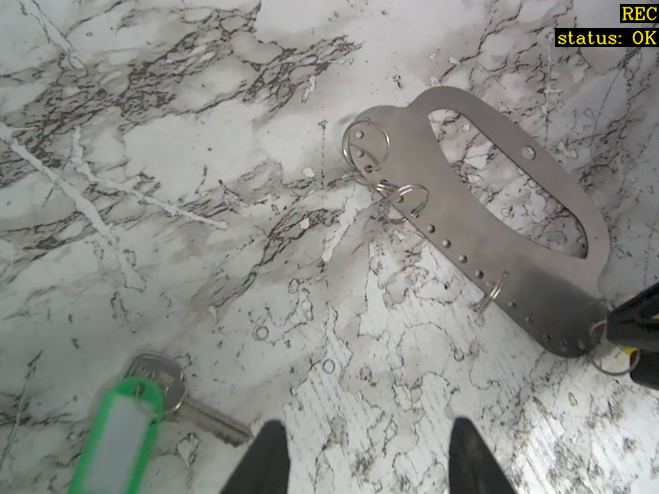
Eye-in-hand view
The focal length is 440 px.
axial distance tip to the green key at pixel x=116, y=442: 4.6 cm.
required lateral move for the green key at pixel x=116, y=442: Left.
